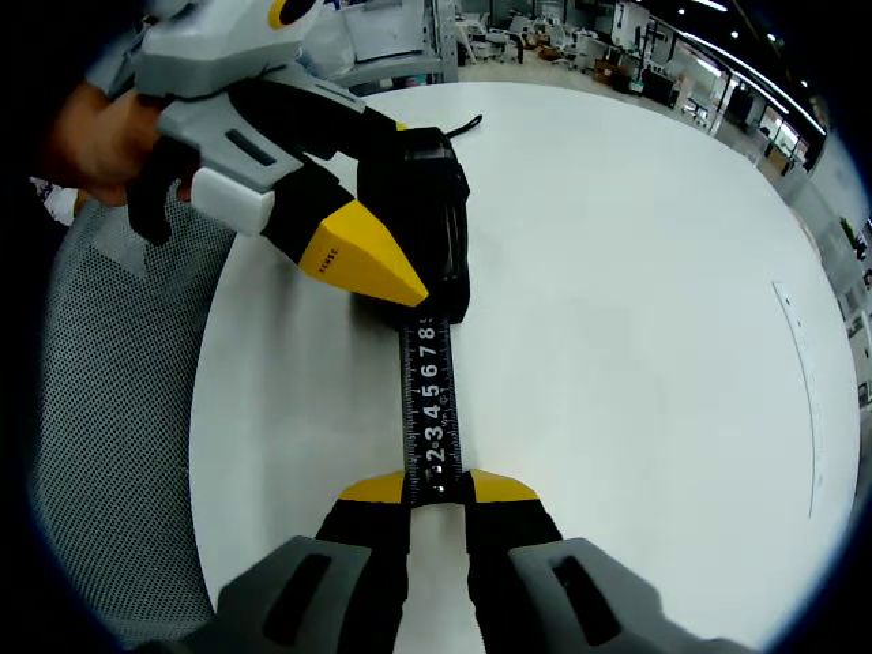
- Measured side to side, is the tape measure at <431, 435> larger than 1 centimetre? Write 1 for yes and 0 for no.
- 1
